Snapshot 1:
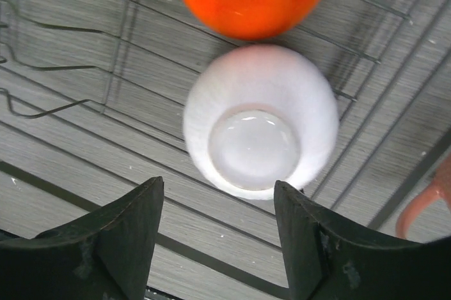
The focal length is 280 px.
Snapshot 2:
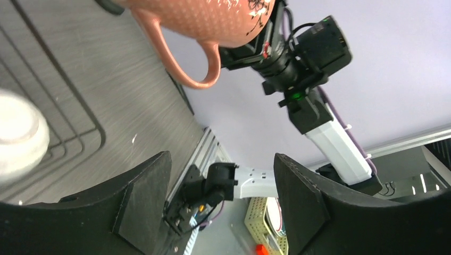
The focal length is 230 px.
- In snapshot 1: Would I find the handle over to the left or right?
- Right
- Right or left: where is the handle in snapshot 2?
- Left
